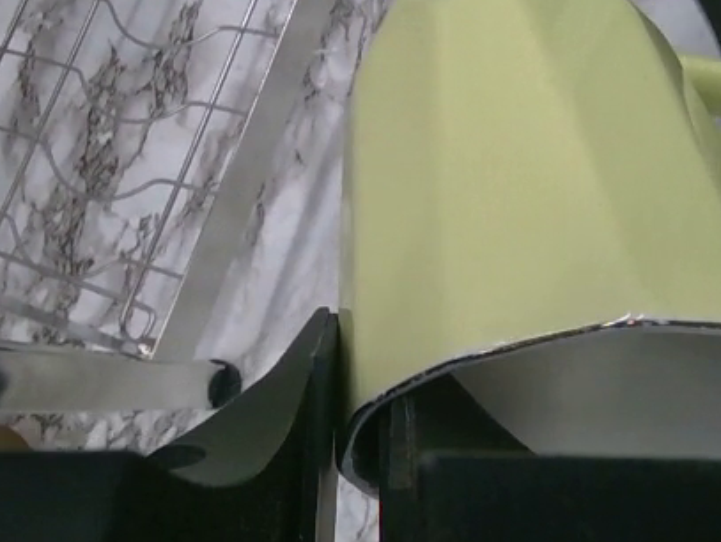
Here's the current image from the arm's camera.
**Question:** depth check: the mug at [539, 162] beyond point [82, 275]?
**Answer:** nope

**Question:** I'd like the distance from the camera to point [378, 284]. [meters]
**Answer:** That's 0.111 m.

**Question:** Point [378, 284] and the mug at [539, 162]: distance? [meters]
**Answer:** About 0.031 m, straight-line.

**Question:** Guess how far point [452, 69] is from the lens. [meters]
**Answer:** Estimated at 0.123 m.

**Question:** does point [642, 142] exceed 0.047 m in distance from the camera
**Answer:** yep

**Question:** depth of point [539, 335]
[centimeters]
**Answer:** 8.7 cm from the camera.

